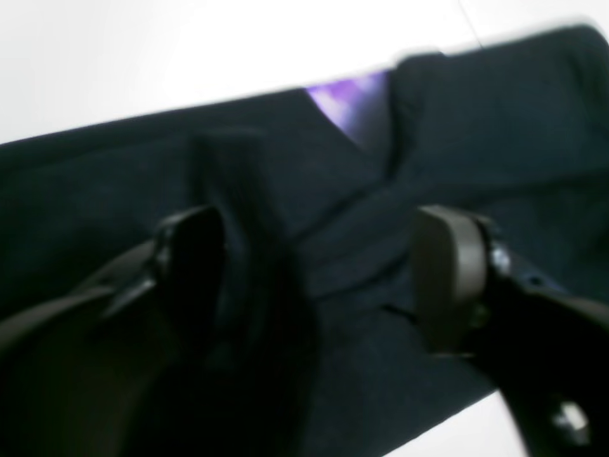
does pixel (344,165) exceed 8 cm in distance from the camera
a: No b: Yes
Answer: b
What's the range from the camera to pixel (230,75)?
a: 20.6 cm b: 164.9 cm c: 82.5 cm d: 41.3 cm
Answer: a
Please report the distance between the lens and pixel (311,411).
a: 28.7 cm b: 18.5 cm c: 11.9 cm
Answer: b
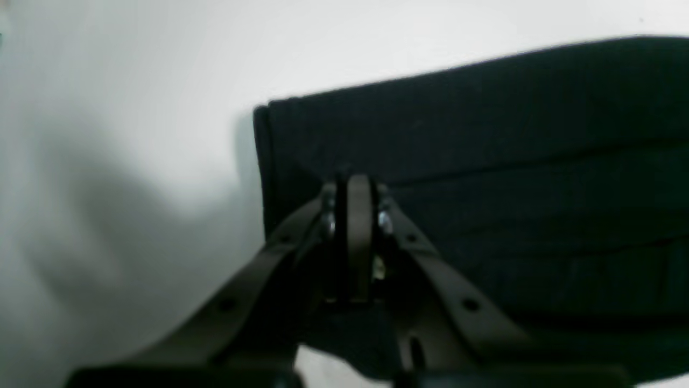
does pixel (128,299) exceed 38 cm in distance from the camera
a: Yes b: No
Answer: b
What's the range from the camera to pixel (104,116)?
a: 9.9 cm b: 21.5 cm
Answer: b
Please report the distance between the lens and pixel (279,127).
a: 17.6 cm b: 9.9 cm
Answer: a
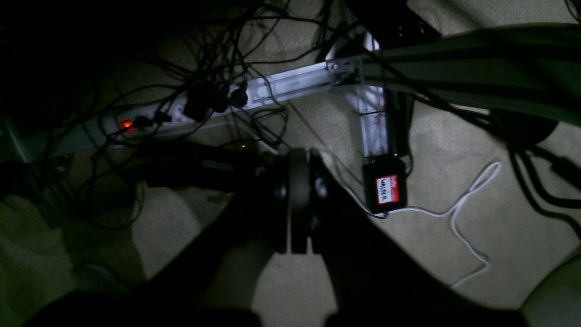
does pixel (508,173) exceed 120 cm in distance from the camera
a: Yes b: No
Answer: b
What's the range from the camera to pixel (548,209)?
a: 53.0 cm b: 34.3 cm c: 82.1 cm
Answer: c
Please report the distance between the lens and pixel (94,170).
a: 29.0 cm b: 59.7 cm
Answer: b
